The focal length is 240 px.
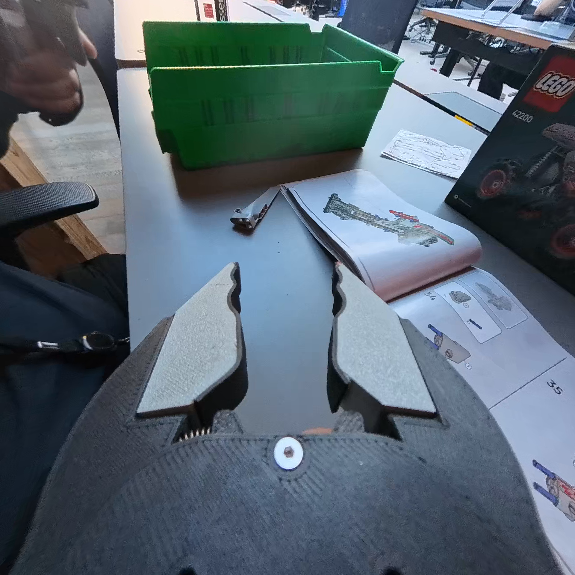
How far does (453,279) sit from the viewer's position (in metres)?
0.221

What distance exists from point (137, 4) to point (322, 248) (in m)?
1.398

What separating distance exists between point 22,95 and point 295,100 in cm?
30.5

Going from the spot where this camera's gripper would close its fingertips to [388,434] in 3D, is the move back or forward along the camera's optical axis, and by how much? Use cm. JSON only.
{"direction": "back", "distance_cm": 9.1}

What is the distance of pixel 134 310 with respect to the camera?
0.629ft

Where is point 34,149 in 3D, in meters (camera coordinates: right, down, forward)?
(-1.784, -0.972, 1.699)

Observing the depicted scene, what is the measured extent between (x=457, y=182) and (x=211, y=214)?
11.17 inches

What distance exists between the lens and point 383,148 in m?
0.373

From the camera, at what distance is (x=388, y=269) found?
0.200 meters

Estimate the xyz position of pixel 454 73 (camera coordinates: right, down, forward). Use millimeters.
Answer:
(2218, -2833, 3198)

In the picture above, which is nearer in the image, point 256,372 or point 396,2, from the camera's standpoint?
point 256,372

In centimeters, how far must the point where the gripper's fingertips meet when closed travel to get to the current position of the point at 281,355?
6.9

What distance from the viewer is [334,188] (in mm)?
297

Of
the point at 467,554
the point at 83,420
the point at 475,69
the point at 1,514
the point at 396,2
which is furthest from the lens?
the point at 475,69

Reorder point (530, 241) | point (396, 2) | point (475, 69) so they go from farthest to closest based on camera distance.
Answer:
point (475, 69) > point (396, 2) > point (530, 241)

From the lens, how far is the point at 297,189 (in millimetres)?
285

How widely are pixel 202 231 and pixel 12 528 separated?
23.5 centimetres

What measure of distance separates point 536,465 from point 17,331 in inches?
14.62

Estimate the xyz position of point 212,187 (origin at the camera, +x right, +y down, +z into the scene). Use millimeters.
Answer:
(-91, -121, 292)

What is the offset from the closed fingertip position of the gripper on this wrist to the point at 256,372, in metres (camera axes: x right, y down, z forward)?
(-0.022, 0.074, 0.017)

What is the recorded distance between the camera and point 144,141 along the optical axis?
1.133 ft

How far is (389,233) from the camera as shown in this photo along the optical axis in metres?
0.228

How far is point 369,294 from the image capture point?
0.346 feet

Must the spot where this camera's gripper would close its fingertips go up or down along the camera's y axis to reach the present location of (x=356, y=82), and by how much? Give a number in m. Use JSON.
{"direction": "up", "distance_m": 0.228}

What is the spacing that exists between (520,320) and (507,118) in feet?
0.606

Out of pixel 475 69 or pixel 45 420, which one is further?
pixel 475 69

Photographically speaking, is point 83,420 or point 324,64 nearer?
point 83,420
